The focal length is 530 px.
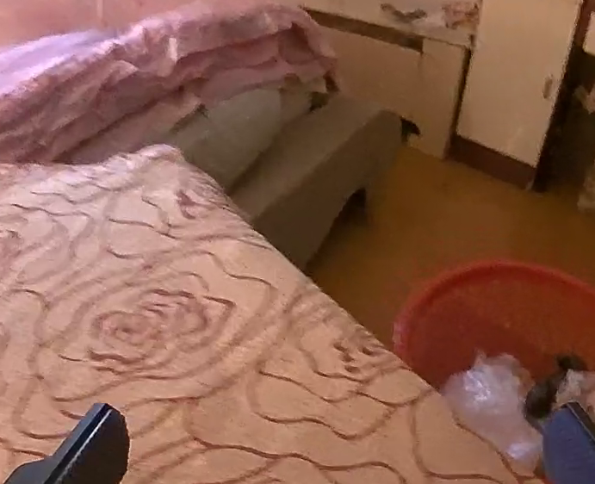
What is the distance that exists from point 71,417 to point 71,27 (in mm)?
863

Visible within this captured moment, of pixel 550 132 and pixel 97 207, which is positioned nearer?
pixel 97 207

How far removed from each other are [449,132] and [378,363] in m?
1.474

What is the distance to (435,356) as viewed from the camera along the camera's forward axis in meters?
0.393

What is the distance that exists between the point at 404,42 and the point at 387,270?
0.784 meters

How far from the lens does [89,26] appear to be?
886 millimetres

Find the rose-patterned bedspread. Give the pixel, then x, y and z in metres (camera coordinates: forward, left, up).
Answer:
(6, 347), at (0.253, 0.159, -0.055)

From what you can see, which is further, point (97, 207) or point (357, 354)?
point (97, 207)

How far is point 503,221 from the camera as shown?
1397 mm

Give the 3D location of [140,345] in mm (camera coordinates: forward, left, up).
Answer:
(263, 82, -53)

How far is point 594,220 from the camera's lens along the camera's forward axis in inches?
56.19

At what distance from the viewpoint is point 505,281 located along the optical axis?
1.323 ft

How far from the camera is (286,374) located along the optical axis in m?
0.253

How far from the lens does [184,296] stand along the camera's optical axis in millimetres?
294

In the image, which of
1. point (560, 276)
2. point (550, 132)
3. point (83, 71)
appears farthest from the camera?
point (550, 132)

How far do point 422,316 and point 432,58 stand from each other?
4.355ft

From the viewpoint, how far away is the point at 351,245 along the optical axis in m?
1.278

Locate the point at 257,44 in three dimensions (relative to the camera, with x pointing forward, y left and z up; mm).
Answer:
(960, 80, 375)
